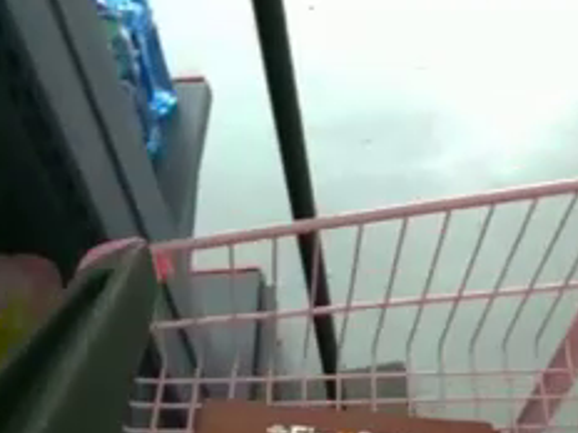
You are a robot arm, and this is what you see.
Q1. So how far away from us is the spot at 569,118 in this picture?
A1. 1.744 meters

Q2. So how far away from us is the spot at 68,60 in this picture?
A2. 0.555 meters

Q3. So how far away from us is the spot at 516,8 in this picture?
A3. 2.042 meters

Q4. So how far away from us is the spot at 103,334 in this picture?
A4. 0.107 meters

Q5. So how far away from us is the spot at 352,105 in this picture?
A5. 1.849 meters

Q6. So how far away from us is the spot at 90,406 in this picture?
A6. 0.103 meters

